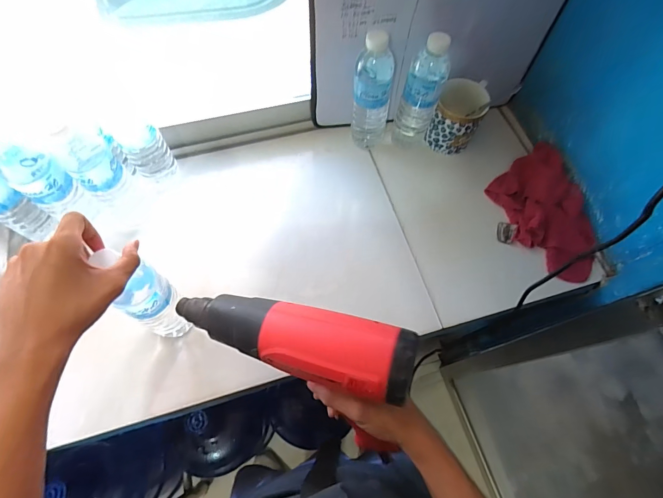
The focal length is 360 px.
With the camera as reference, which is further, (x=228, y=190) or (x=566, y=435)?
(x=566, y=435)

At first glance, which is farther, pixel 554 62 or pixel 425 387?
pixel 425 387

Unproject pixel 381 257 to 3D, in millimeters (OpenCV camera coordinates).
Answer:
(81, 14, 585)

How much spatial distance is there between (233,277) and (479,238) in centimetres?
41.3

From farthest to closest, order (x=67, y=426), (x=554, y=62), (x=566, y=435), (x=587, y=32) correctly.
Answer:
(x=566, y=435), (x=554, y=62), (x=587, y=32), (x=67, y=426)

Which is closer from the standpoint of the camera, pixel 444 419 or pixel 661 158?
pixel 661 158

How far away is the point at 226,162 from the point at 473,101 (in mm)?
446

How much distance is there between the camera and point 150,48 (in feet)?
2.054

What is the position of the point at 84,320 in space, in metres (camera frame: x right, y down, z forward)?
(-0.215, 0.063, 0.315)

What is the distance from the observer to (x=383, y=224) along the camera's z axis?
0.604m

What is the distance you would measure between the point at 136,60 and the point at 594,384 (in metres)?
1.736

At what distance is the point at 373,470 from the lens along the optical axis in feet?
1.618

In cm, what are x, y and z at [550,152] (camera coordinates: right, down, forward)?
(39.0, -17.2, 64.3)

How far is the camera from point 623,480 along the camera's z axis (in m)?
1.186

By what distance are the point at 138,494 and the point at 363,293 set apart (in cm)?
79.4

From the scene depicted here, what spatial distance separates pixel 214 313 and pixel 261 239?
243 millimetres

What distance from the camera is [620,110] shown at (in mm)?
533

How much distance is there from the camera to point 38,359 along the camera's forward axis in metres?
0.280

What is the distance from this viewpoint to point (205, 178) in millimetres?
643

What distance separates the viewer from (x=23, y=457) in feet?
0.875

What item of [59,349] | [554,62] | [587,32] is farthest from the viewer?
[554,62]

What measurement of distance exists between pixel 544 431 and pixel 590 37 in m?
1.259

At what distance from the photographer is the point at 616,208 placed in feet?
1.830
